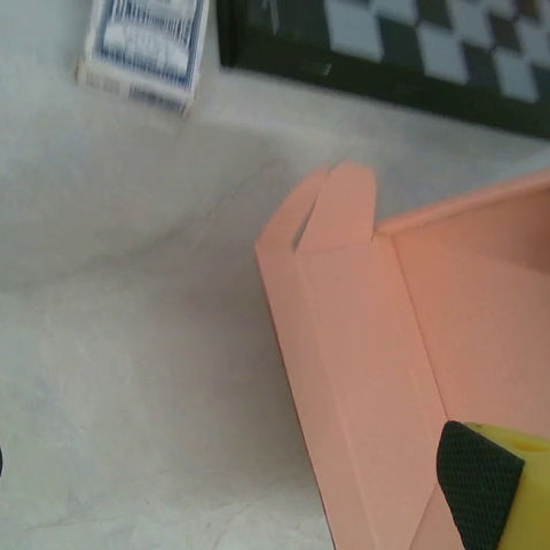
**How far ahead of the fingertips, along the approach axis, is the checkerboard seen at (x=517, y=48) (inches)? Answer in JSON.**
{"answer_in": 13.3}

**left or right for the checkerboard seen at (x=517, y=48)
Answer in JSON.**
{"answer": "right"}

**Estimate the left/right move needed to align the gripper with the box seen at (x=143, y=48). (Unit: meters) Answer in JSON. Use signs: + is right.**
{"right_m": -0.039}

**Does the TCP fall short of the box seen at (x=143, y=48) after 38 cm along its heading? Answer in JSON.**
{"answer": false}

